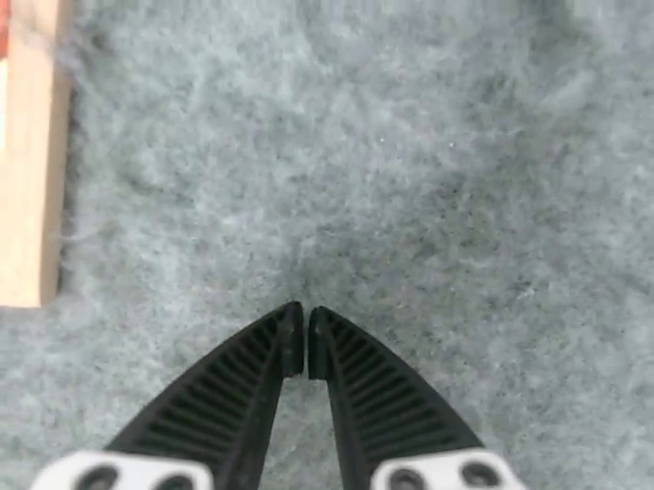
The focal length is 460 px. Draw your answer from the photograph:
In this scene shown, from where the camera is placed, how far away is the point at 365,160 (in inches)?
4.79

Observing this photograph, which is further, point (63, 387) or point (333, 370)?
point (63, 387)

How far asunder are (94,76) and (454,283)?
0.11 meters

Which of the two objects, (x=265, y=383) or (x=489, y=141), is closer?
(x=265, y=383)

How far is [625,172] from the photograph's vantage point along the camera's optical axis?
0.420 feet

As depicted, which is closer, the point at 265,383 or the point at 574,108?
the point at 265,383

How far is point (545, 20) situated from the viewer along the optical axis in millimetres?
120

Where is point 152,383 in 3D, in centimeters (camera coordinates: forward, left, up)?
(12.4, 4.5, -3.8)

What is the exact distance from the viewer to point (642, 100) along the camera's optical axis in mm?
126

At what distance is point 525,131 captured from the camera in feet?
0.41

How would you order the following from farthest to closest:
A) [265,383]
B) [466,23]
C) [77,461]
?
[466,23]
[265,383]
[77,461]

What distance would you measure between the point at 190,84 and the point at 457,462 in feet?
0.33

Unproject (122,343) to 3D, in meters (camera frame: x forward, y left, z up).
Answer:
(0.122, 0.052, -0.027)

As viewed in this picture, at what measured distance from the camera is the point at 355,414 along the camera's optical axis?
0.09 metres

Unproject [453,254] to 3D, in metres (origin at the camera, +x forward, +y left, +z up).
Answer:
(0.127, -0.036, -0.004)

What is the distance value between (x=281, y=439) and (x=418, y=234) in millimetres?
67

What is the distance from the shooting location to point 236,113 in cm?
11.8

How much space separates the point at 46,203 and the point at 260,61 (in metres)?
0.06

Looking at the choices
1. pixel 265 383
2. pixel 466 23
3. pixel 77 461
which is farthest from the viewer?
pixel 466 23

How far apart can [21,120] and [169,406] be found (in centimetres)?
7.3

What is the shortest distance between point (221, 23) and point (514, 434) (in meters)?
0.14

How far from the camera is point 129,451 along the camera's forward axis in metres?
0.08

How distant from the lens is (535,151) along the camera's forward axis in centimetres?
12.5
